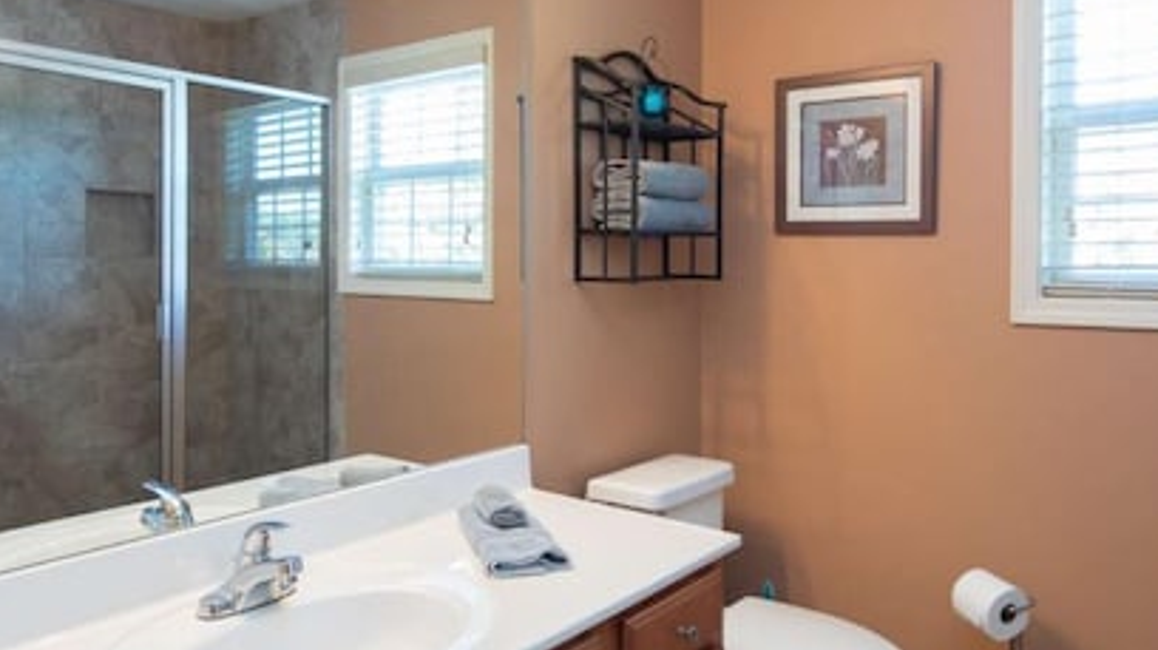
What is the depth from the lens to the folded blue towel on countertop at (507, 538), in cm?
161.4
